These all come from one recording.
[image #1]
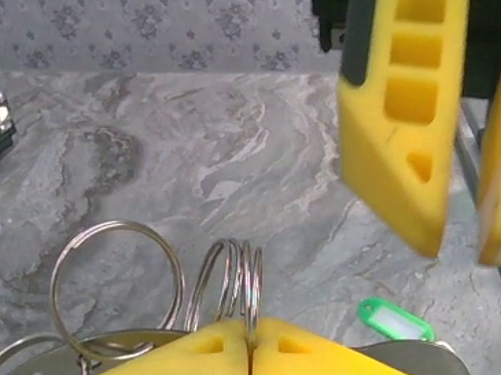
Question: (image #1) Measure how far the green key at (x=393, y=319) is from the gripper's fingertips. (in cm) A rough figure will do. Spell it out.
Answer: twenty-seven centimetres

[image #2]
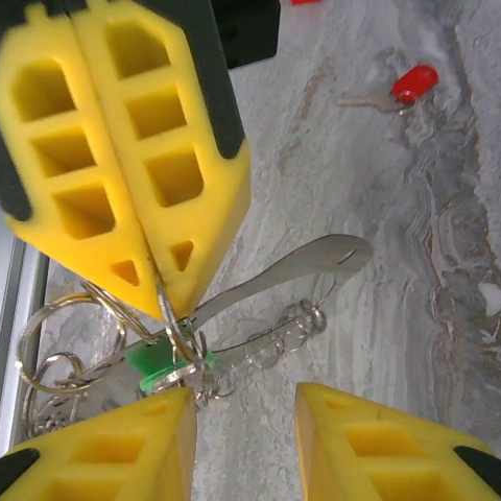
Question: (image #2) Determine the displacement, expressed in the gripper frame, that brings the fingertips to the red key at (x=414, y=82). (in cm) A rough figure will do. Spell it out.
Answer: right: fourteen centimetres, up: six centimetres, forward: twenty-eight centimetres

